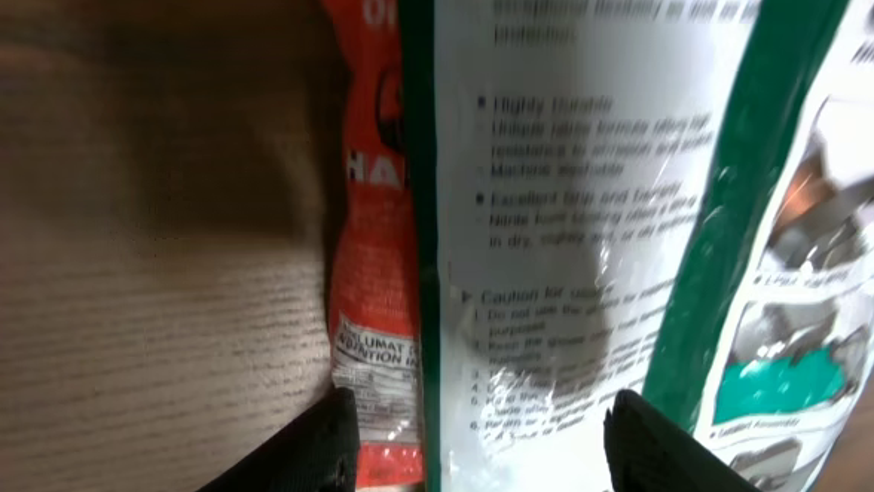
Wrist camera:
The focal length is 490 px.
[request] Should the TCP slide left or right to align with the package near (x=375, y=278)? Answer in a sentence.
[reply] Measured against the claw, the package near (x=375, y=278) lies left.
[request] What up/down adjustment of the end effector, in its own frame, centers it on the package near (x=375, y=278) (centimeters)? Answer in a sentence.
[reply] In the gripper frame, the vertical correction needed to align with the package near (x=375, y=278) is 2.1 cm up.
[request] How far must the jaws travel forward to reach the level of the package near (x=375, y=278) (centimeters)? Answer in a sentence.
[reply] Projected onto the approach axis, the distance from the fingertips to the package near (x=375, y=278) comes to 1.8 cm.
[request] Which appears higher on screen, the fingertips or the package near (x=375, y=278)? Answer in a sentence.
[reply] The package near (x=375, y=278) is higher in the picture.
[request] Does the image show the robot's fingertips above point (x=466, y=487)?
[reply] Yes.
